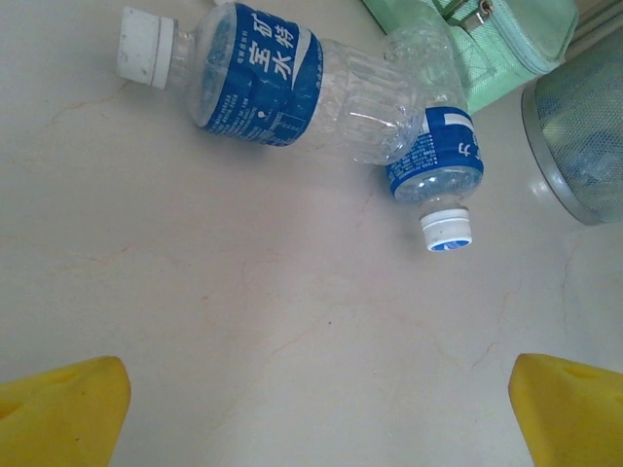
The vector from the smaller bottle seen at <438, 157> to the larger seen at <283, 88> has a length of 0.11 meters.
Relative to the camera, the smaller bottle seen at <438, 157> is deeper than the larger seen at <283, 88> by 0.06 meters.
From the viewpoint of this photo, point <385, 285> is 0.26 meters away.
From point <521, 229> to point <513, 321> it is 0.11 meters.
